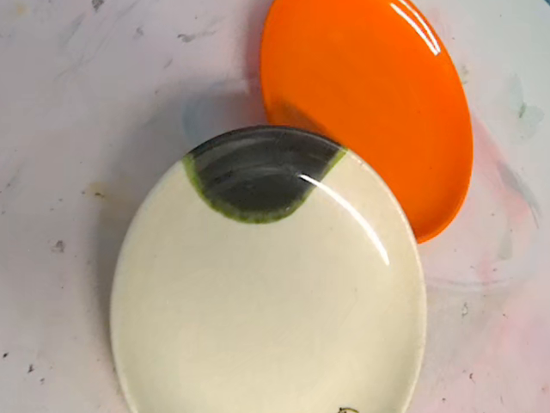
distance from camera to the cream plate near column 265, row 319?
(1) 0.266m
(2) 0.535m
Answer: (1) 0.266m
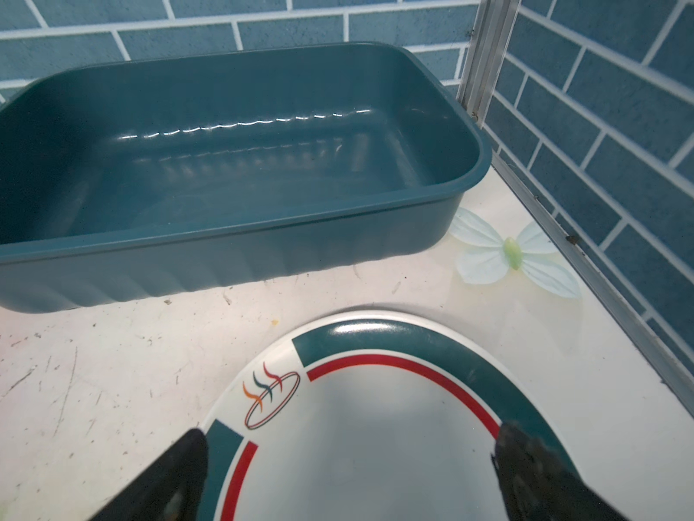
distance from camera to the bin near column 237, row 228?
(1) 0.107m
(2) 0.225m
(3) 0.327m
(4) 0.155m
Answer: (4) 0.155m
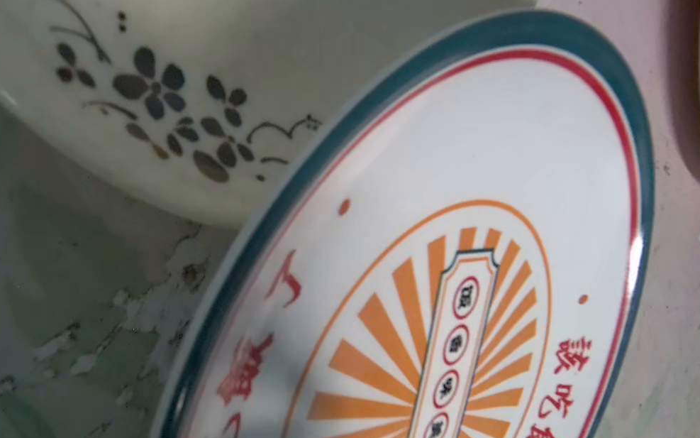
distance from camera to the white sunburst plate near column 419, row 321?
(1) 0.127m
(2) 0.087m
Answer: (1) 0.127m
